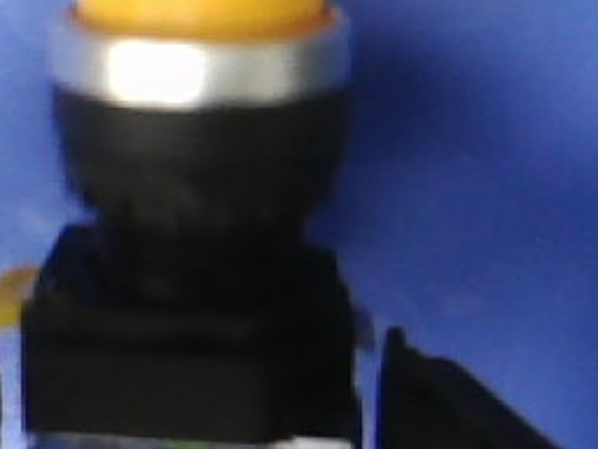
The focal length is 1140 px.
**Please identify which of the spot at (x=407, y=328) and the button at (x=192, y=232) is nearest the camera.**
The button at (x=192, y=232)

**What distance is the spot at (x=246, y=66) from the camera at?**
Around 10.3 centimetres

**Would the spot at (x=78, y=307) be farther from the viewpoint than the spot at (x=360, y=237)?**
No

**Check which of the spot at (x=5, y=216) and the spot at (x=178, y=45) is farther from the camera.**
The spot at (x=5, y=216)

